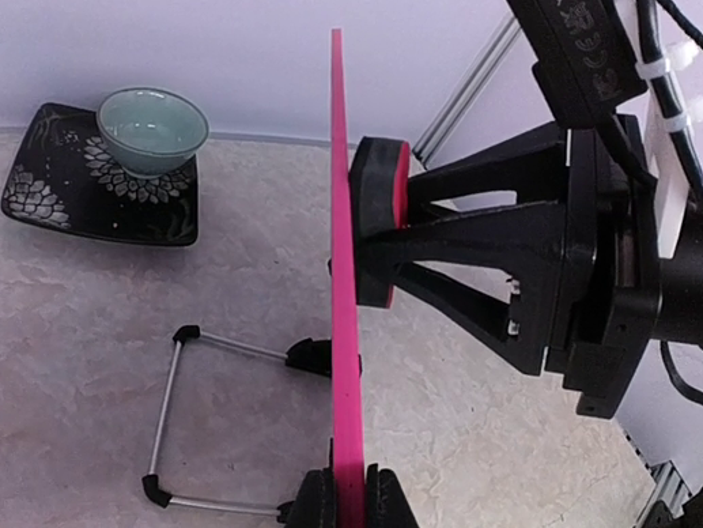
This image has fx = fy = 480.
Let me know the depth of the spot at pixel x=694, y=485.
595 mm.
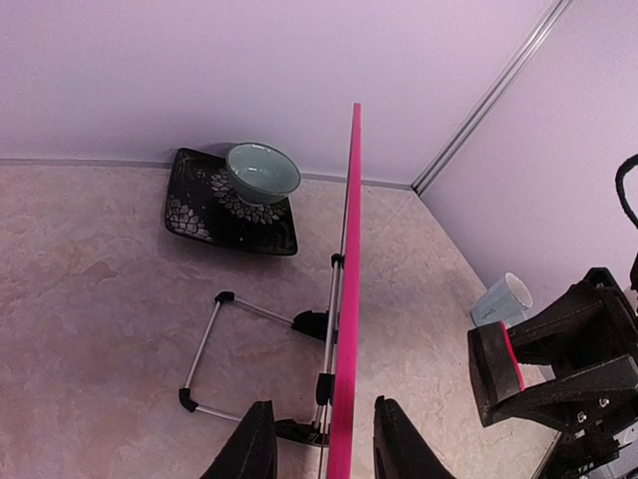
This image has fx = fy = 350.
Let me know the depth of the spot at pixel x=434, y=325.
582 mm.
